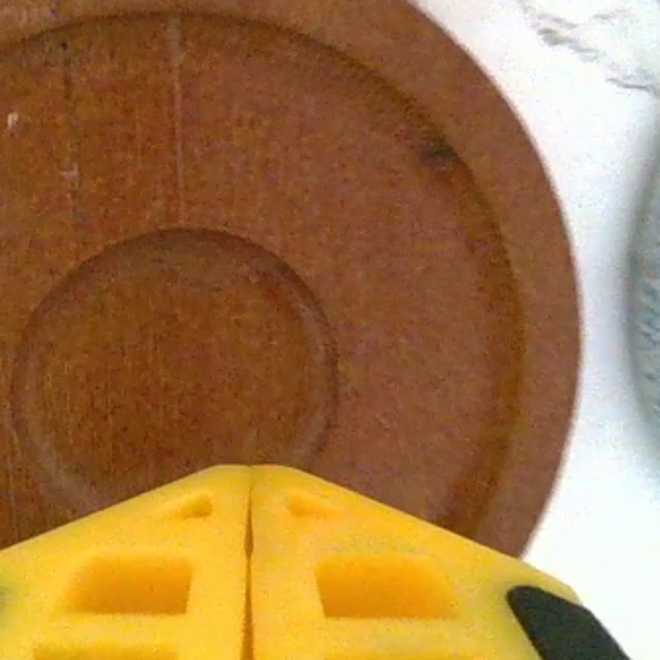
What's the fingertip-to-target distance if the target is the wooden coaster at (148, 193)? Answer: 4.1 cm
